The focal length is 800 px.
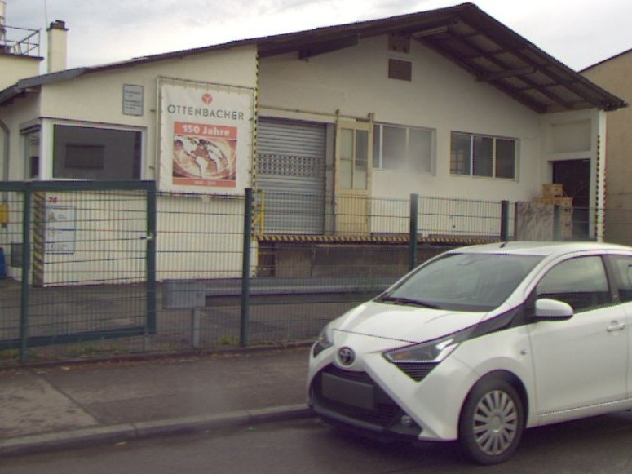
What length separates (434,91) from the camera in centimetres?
2356

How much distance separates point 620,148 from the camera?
28.7m

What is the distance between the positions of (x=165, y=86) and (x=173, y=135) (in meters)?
0.98

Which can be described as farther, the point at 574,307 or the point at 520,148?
the point at 520,148

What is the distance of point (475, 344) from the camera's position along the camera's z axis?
559cm

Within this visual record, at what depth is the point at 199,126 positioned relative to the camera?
54.1ft

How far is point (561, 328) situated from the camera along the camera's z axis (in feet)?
20.0

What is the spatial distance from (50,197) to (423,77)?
12.3 meters

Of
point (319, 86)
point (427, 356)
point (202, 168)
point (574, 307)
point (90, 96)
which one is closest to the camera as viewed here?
point (427, 356)

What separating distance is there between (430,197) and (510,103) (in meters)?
4.39

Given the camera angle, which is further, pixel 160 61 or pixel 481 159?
pixel 481 159

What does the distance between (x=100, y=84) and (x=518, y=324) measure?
11.5 m

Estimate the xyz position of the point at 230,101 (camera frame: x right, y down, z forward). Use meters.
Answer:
(-1.85, -2.76, 16.92)

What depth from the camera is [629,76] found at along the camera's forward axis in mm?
28401

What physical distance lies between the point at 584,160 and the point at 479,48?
4841 mm

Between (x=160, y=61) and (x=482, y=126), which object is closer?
(x=160, y=61)

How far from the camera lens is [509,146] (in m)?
25.6

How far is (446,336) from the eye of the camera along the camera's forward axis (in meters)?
5.62

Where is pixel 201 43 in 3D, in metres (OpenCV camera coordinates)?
(-2.37, -3.81, 16.24)

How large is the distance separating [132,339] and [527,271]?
443cm

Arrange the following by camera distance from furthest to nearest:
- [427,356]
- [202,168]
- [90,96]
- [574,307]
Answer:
[202,168] > [90,96] > [574,307] > [427,356]

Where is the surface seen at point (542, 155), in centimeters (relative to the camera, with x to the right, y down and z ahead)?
(704, -248, 2604)

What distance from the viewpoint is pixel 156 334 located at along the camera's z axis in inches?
362
